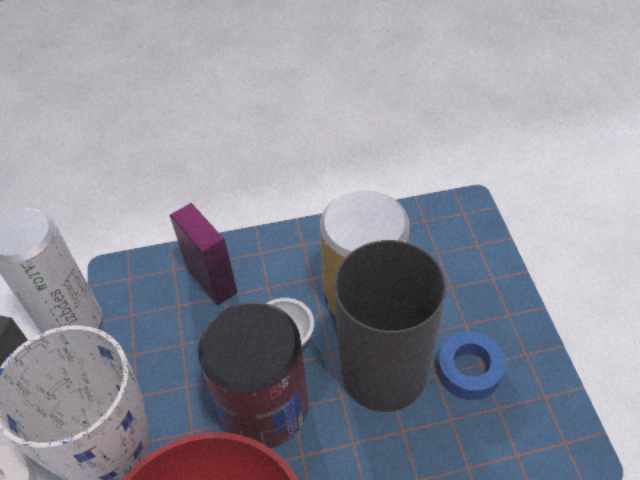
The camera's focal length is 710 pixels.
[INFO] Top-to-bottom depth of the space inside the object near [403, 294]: 132 millimeters
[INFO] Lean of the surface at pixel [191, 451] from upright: 5°
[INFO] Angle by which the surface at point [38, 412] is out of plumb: 6°
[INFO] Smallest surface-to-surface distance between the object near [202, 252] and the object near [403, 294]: 119 millimeters
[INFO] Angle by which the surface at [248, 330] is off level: 0°
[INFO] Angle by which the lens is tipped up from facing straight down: 38°
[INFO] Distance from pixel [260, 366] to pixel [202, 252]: 137 millimeters
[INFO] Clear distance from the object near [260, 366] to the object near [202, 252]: 76 millimeters
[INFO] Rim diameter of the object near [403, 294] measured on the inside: 78 millimeters
